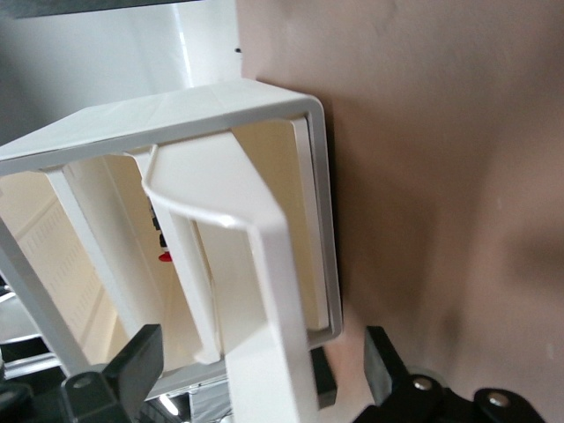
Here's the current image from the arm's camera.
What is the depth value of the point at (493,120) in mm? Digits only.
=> 133
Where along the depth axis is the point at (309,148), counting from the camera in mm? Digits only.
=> 306
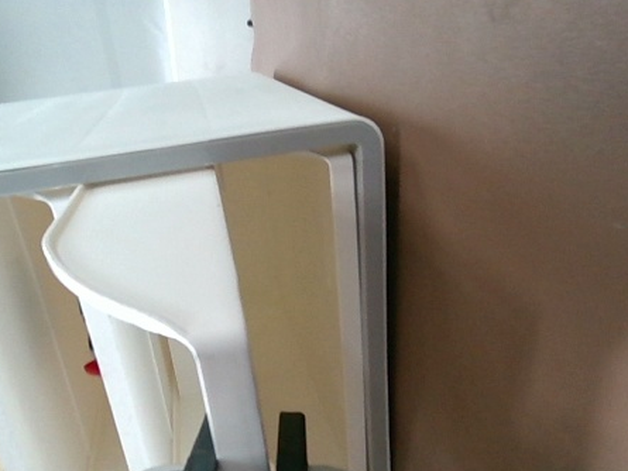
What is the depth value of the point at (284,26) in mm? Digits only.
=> 503
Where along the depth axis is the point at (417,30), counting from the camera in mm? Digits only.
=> 240
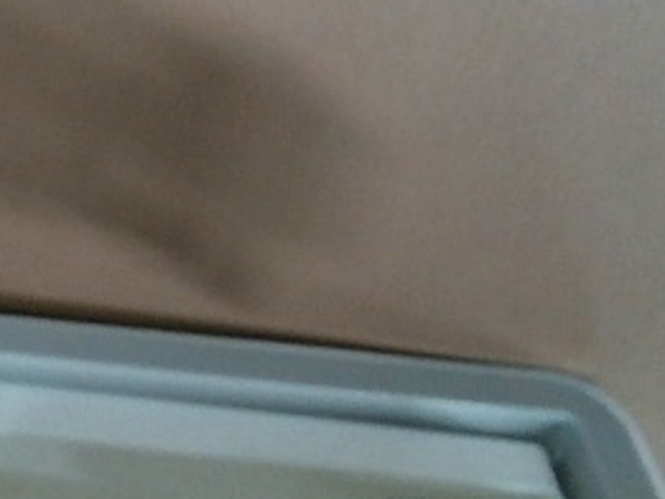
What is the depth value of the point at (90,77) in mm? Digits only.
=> 169
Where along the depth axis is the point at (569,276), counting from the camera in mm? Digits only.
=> 209
